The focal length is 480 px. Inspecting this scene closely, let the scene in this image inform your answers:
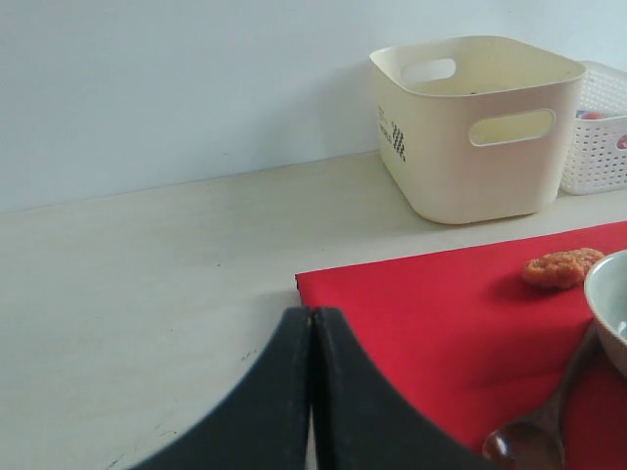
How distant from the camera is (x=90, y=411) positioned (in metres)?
0.353

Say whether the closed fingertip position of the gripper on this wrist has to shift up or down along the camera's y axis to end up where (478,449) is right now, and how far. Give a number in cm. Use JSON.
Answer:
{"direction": "down", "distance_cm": 10.7}

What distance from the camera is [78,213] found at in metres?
0.647

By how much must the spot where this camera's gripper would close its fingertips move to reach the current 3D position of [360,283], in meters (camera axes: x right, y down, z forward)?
(0.042, 0.031, 0.315)

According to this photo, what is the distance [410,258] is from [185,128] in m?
0.372

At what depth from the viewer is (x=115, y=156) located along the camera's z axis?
0.664 metres

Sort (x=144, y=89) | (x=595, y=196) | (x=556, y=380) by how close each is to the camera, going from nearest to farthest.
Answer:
(x=556, y=380)
(x=595, y=196)
(x=144, y=89)

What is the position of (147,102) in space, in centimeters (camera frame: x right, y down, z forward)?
(-21.6, -14.6, 63.7)

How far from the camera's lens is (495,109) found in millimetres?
441

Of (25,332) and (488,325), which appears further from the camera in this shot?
(25,332)

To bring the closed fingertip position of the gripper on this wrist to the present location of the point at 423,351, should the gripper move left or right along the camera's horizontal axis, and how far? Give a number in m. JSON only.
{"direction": "right", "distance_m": 0.081}

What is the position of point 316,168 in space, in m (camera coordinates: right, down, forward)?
(0.008, -0.064, 0.694)

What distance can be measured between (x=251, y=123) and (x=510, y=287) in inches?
16.23

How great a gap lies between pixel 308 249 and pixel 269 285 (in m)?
0.068

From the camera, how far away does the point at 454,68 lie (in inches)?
27.28

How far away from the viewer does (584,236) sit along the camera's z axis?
46.1 cm

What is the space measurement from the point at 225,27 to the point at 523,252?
1.429 ft

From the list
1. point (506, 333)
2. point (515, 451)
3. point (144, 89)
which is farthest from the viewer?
point (144, 89)

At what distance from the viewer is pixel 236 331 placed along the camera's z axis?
16.10 inches

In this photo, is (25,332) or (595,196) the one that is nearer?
(25,332)

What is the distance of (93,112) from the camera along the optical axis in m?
0.631

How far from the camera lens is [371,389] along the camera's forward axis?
80mm

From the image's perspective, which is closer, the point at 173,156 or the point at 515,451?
the point at 515,451

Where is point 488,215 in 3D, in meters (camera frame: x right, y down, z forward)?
(0.188, 0.003, 0.514)

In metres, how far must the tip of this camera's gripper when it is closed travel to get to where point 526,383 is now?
0.261

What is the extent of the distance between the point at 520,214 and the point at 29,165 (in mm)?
618

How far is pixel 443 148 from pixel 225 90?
0.315 m
